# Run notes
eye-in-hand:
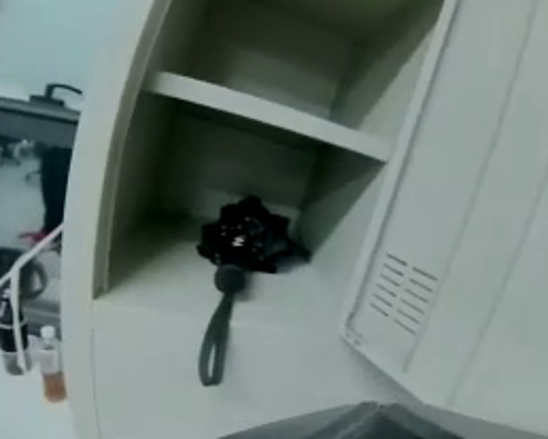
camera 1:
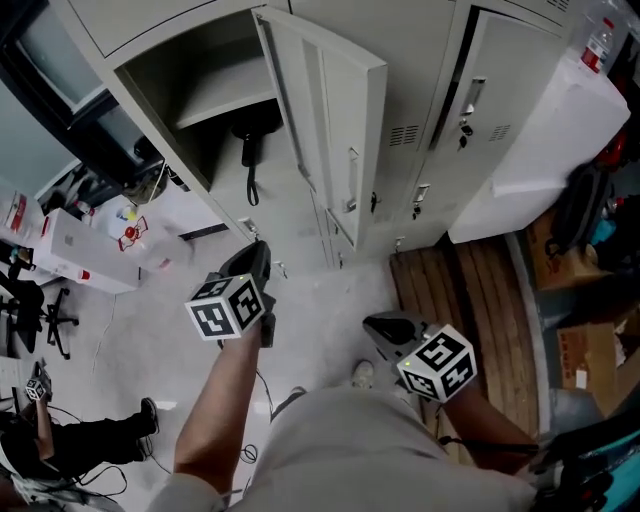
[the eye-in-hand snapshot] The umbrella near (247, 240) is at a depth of 42.8 centimetres.
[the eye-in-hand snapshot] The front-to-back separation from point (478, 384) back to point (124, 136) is 8.3 centimetres.
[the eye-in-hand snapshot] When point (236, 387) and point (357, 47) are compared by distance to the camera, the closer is point (236, 387).
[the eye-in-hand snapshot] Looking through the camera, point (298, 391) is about 34.2 centimetres away.
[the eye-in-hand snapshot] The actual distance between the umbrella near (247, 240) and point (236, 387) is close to 18.2 centimetres.
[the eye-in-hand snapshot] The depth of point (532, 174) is 18.6 centimetres.
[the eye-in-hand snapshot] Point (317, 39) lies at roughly 63.7 centimetres from the camera.
